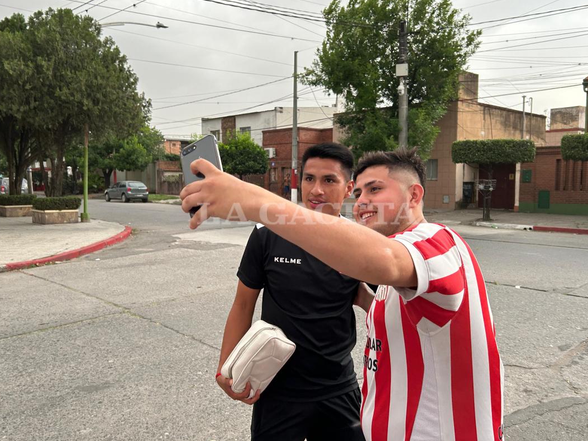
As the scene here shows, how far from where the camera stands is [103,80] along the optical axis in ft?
51.8

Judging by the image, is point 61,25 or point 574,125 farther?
point 574,125

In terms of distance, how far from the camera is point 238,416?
11.5 ft

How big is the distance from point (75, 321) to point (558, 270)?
795 cm

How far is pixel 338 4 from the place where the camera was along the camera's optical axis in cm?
2126

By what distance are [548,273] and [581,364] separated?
4.48 meters

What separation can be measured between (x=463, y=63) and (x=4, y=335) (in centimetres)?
2106

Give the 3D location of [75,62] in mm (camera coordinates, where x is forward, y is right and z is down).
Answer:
(15502, -6868, -4958)

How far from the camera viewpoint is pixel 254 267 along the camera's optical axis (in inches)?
84.9

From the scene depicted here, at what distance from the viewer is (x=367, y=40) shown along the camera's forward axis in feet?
70.5

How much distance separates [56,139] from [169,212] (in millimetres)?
7712

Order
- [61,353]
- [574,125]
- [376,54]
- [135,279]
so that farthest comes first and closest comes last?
[574,125] > [376,54] > [135,279] > [61,353]

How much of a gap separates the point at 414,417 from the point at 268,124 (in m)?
43.8

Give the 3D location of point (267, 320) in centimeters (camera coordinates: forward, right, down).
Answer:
(215, -12, 44)

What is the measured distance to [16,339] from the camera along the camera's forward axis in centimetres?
515

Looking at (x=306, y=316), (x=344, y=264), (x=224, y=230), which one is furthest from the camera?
(x=224, y=230)

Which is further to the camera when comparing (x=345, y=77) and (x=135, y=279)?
(x=345, y=77)

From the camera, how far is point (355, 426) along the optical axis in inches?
80.6

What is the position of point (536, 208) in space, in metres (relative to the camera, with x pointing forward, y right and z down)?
(22.50, 11.36, -0.56)

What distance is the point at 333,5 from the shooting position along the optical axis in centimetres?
2130

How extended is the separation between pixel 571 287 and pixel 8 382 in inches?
290

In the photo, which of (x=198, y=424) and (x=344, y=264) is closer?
(x=344, y=264)

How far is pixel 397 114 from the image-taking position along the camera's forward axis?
2222cm
